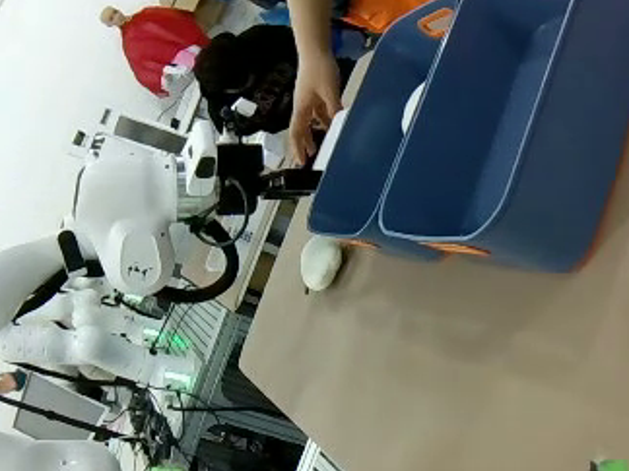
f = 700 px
- Estimate how far from the lens the point at 435,173 is.
1. 65.8cm 2. 122.7cm
- 1. 65.8cm
- Tell me how far into the scene the point at 22,105 sits, measured from the camera.
1. 627.7cm 2. 1352.7cm 3. 427.6cm 4. 921.5cm
- 3. 427.6cm
- Let me know the depth of the point at 509,219.
1. 46.9cm 2. 23.7cm
- 1. 46.9cm
- Estimate the distance between the camera and the point at 381,384.
1. 45.5cm 2. 71.7cm
- 2. 71.7cm
- What's the z-distance of the point at 177,76 from the camera?
1. 321.4cm 2. 459.2cm 3. 224.9cm
- 2. 459.2cm
